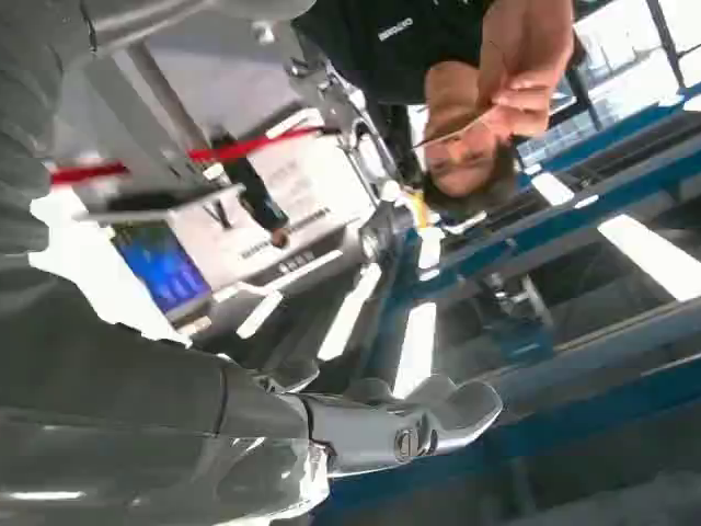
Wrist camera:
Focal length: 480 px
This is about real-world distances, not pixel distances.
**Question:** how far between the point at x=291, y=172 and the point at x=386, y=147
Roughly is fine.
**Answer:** approximately 5.0 m

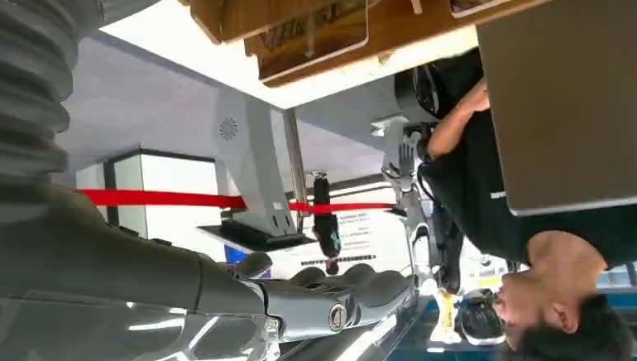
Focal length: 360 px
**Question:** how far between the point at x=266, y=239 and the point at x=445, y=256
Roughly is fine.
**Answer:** approximately 1.1 m

